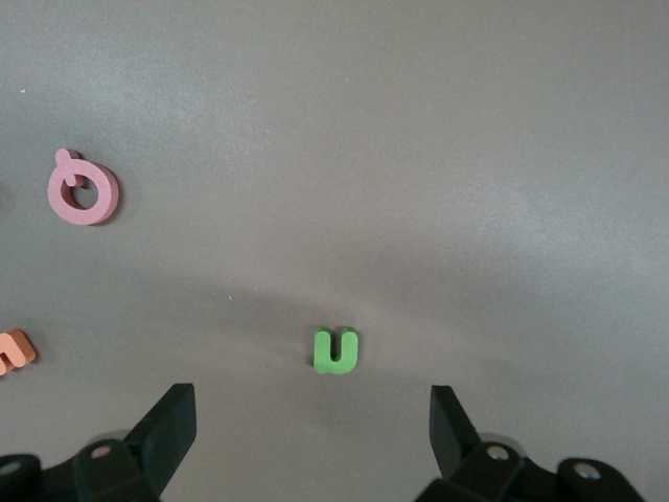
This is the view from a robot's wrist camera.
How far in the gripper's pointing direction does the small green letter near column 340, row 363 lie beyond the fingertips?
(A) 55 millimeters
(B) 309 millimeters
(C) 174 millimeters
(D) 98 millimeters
(A) 55 millimeters
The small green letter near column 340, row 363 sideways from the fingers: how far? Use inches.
0.5 inches to the right.
